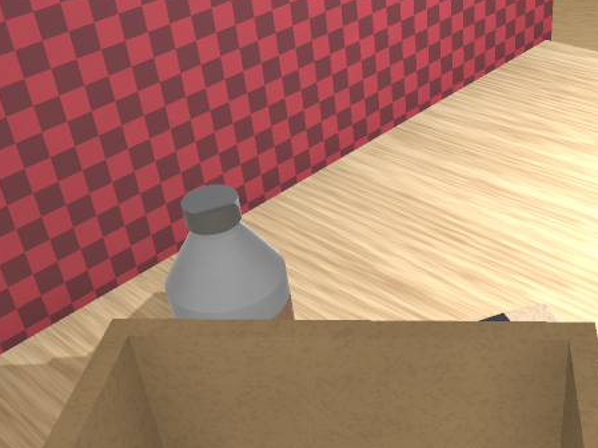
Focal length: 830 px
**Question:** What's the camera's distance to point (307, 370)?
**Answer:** Estimated at 34.6 centimeters.

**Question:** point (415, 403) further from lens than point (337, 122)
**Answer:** no

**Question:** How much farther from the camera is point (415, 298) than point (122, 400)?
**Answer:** I'd say 27.3 centimeters.

